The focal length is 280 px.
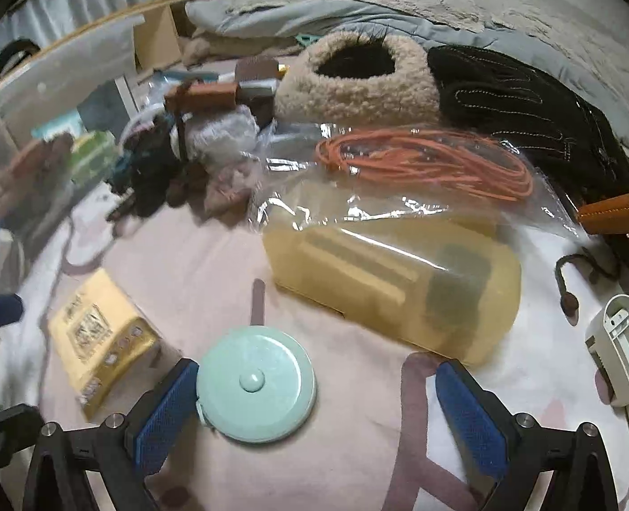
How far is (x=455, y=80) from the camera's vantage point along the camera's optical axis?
14.3cm

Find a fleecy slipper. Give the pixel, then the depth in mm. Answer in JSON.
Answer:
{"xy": [358, 86], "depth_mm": 143}

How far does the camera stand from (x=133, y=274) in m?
0.155

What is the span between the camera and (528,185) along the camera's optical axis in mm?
110

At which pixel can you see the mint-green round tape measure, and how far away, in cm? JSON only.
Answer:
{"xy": [257, 390], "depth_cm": 9.2}

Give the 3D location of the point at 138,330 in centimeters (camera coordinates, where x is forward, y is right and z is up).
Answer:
(9.7, -7.5, -3.0)

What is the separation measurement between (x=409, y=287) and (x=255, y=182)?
10.3 cm

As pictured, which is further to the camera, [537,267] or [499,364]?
[537,267]

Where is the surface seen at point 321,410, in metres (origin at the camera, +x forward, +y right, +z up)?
(0.095, 0.002, -0.059)

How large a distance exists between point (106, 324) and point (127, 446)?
2.65 inches

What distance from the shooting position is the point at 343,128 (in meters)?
0.158

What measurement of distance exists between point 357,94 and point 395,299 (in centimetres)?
12.0

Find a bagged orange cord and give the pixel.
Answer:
(425, 161)

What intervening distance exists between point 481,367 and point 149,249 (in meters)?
0.208

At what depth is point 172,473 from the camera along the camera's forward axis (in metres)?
0.075

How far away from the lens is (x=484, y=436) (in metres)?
0.059

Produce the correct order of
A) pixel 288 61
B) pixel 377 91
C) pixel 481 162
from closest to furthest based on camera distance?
1. pixel 481 162
2. pixel 377 91
3. pixel 288 61

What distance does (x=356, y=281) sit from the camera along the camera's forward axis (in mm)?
114

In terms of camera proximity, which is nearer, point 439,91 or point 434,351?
point 434,351

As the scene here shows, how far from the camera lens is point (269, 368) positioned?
0.098 meters
